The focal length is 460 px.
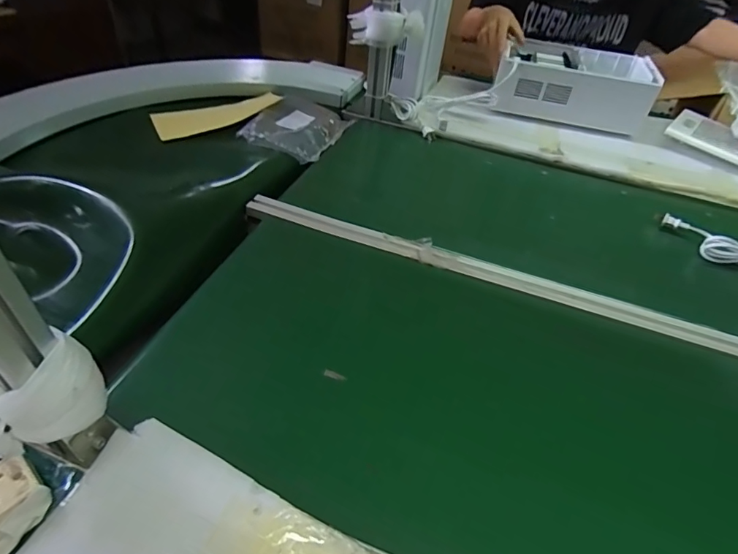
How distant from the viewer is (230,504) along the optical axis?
42.3 cm

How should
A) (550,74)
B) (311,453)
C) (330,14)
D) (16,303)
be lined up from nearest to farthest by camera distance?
(16,303) < (311,453) < (550,74) < (330,14)

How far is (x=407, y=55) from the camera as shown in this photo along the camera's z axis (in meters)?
1.085

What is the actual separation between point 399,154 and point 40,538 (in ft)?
2.939

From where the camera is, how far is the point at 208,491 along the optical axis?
428 millimetres

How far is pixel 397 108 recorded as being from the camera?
106.7cm

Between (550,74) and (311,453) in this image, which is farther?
(550,74)

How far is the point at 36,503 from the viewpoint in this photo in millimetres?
404

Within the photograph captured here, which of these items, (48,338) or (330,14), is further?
(330,14)

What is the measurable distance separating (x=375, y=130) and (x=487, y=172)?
0.900 feet

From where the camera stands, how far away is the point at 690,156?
103.8 cm

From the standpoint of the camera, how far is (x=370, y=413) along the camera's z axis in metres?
0.573

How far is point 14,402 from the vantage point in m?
0.353

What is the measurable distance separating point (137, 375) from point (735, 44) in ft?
4.998

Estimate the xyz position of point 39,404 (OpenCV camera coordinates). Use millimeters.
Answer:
(-261, 101, 362)

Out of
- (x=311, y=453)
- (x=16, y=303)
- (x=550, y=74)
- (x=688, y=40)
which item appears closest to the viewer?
(x=16, y=303)

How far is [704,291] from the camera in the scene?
823 mm

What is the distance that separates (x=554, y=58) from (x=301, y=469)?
1.137 m

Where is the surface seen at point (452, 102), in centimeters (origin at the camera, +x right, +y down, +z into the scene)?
(20.0, -41.6, 108.9)

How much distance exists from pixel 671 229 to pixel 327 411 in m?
0.712

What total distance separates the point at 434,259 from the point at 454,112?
0.543 meters

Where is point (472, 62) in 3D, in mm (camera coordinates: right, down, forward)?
(448, -929, 1977)

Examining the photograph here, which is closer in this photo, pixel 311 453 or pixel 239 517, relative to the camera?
pixel 239 517
